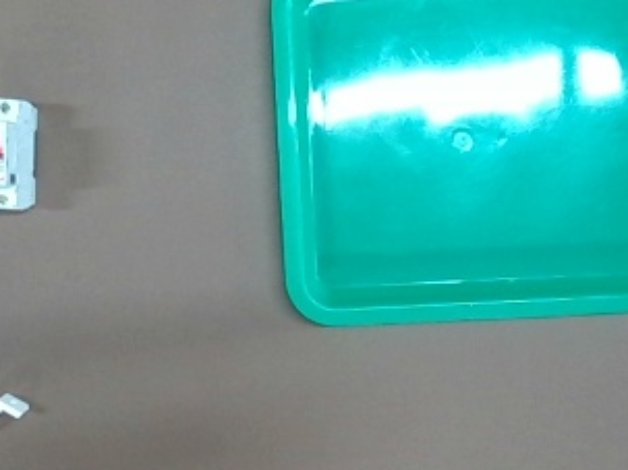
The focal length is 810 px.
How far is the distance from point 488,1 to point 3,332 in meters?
0.444

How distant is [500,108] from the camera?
0.610 m

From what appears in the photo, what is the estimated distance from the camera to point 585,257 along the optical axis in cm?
61.8

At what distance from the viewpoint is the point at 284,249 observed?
598 millimetres

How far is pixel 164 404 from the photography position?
0.620 metres

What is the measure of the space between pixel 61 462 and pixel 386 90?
38.6 centimetres

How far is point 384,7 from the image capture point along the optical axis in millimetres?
604

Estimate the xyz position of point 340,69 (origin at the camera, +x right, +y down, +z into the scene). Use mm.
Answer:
(19, -121, 606)

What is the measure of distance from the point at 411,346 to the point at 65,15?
360mm

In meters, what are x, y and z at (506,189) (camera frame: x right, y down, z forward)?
(0.144, -0.033, 0.614)

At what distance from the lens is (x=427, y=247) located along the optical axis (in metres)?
0.616

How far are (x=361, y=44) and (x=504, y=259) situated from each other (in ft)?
0.634

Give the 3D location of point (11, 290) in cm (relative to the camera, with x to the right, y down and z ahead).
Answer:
(-23.6, 4.4, 61.2)

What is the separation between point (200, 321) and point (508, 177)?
25.8 cm

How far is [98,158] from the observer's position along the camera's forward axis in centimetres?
60.7

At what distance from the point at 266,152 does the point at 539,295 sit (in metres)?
0.229

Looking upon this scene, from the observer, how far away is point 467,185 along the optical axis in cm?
61.3

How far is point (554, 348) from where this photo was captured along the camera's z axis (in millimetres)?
622
